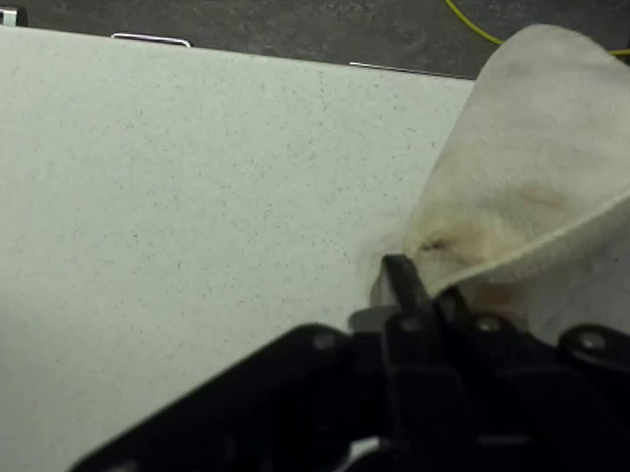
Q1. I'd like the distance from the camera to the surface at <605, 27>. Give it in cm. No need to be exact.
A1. About 120cm.

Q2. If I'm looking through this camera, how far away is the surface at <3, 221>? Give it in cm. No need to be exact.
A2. 59cm from the camera.

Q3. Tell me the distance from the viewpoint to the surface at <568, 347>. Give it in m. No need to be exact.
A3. I'd estimate 0.12m.

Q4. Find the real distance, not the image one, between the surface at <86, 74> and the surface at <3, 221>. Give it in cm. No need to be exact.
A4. Straight line: 17cm.

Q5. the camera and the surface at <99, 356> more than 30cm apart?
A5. Yep

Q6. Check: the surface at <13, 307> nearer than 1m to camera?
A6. Yep

